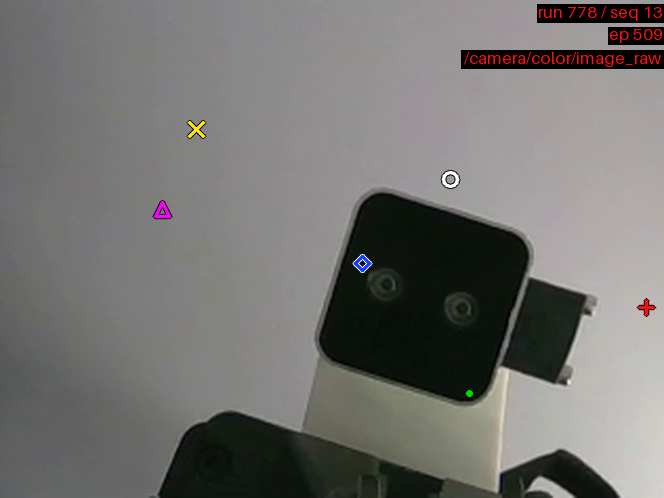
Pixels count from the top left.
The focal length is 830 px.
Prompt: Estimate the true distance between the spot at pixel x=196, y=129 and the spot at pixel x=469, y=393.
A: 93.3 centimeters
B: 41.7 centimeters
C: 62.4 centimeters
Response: C: 62.4 centimeters

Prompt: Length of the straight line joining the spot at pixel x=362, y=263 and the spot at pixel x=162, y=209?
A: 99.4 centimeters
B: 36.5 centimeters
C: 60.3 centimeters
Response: C: 60.3 centimeters

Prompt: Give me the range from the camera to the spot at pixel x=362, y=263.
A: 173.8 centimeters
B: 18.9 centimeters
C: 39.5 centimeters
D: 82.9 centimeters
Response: B: 18.9 centimeters

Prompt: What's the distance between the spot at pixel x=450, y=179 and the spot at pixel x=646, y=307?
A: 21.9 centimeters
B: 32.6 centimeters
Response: A: 21.9 centimeters

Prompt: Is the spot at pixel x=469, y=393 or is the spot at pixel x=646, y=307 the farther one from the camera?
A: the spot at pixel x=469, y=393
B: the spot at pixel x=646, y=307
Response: B: the spot at pixel x=646, y=307

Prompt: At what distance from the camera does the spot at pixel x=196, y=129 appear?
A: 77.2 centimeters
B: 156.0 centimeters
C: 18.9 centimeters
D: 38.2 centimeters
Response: A: 77.2 centimeters

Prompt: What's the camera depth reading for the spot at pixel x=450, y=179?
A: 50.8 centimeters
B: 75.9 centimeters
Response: B: 75.9 centimeters

